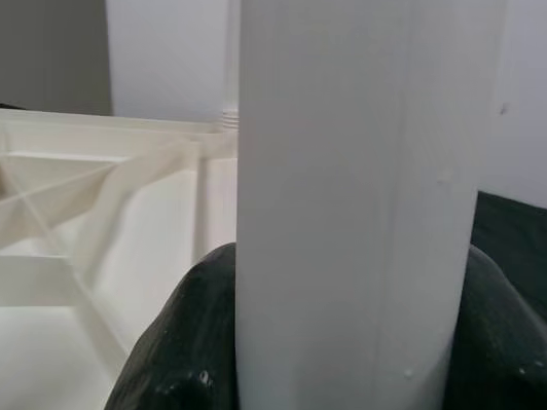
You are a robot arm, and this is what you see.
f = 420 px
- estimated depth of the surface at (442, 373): 5.9 cm
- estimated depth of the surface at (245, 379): 6.2 cm
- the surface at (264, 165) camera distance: 5.8 cm
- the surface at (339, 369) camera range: 5.8 cm
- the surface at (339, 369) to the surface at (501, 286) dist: 2.8 cm
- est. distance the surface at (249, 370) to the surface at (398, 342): 2.2 cm
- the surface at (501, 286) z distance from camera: 6.2 cm
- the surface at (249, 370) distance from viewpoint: 6.1 cm
